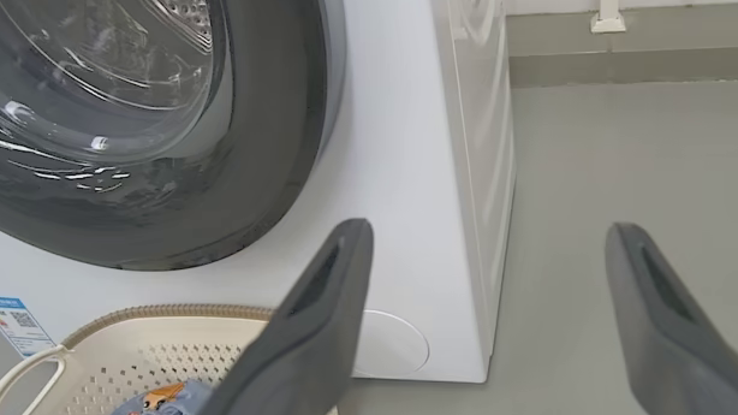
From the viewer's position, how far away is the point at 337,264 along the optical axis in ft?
0.310

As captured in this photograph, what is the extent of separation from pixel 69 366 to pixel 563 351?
492 millimetres

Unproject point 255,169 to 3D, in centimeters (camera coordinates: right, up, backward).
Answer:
(-8.3, 3.0, -46.3)

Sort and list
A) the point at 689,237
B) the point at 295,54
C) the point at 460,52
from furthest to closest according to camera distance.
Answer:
the point at 689,237 → the point at 460,52 → the point at 295,54

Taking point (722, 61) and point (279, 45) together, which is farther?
point (722, 61)

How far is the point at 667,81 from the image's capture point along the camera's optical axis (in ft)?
3.620

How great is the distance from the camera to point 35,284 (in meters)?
0.701

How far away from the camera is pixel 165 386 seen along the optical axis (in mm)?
701

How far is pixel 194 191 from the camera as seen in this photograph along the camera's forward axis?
50.4cm

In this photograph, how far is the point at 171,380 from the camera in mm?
698

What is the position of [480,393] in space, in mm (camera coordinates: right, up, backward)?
(116, -192, -637)

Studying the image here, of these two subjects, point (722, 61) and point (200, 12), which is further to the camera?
point (722, 61)

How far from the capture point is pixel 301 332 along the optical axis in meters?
0.082

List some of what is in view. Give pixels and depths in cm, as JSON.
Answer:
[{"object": "door", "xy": [279, 106], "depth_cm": 42.3}, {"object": "basket", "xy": [64, 387], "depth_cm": 63.0}]

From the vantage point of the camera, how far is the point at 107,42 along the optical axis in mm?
534

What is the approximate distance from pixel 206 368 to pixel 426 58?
0.429m

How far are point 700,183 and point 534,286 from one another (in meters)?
0.326

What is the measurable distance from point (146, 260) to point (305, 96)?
0.810 feet
